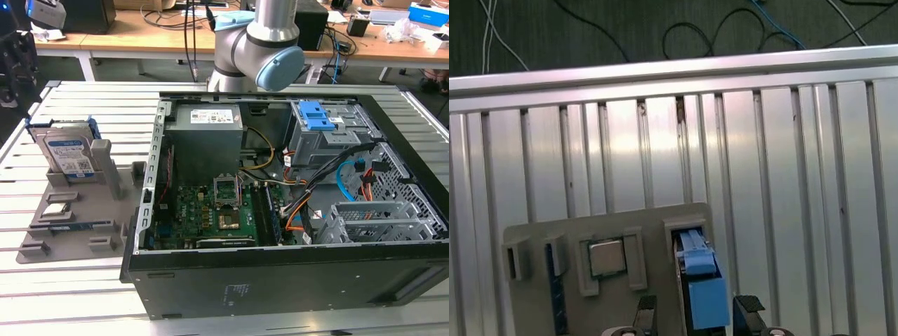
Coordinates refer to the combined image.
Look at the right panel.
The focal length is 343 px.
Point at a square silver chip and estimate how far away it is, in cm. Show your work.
Position in the image: (606, 259)
Endpoints: (605, 241), (609, 275)
Span in the image = √((609 − 605)² + (275 − 241)²) = 34 px
Real span ≈ 3.3 cm
Distance = focal length × real span ÷ span in the image = 343 × 3.3 ÷ 34 = 33.3 cm
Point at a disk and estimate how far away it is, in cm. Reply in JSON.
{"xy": [701, 287], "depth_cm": 18.9}
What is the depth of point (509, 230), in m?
0.34
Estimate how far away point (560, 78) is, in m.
0.35
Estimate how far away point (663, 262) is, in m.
0.34
